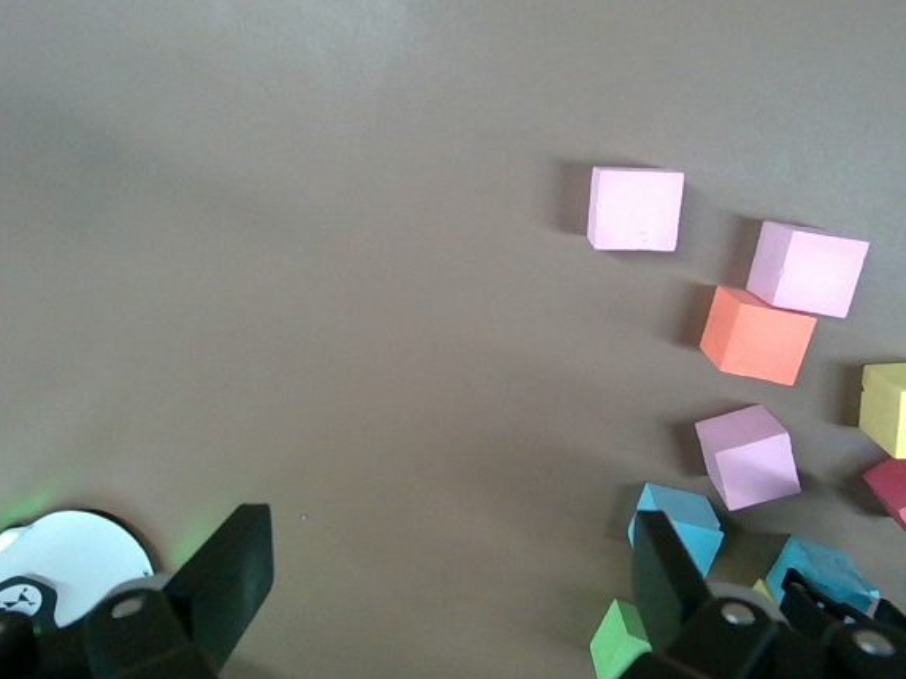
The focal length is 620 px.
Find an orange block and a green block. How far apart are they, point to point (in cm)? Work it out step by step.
Orange block: at (752, 338), depth ≈ 49.3 cm
Green block: at (619, 643), depth ≈ 58.7 cm
Difference in the image plane ≈ 31.0 cm
Depth difference = 58.7 − 49.3 = 9.4 cm
Total distance = √(difference in the image plane² + depth difference²) = √(31.0² + 9.4²) = 32.4 cm
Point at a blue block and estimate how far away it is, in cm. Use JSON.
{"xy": [689, 510], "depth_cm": 57.0}
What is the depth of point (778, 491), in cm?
52.8
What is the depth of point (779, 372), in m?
0.500
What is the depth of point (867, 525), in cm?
60.0
